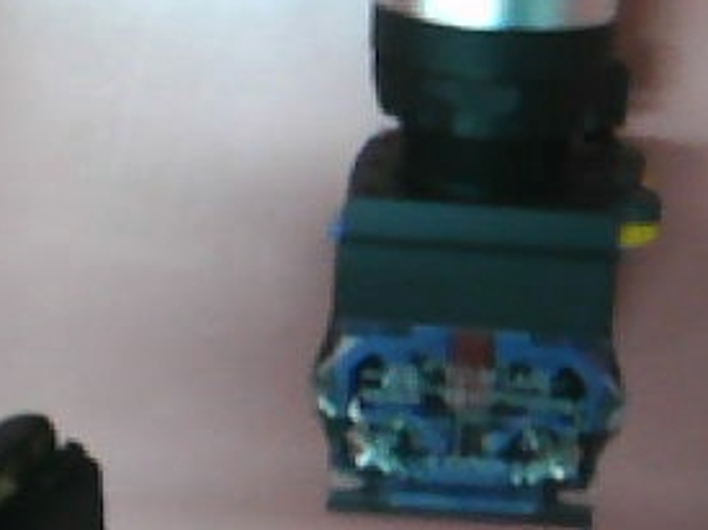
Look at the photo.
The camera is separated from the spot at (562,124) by 15cm.
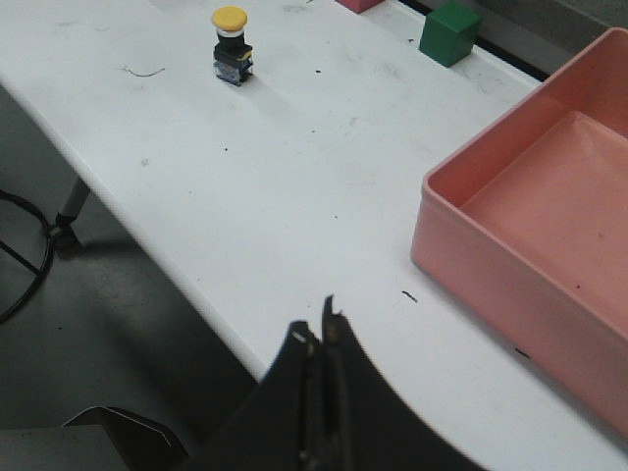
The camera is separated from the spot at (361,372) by 9cm.
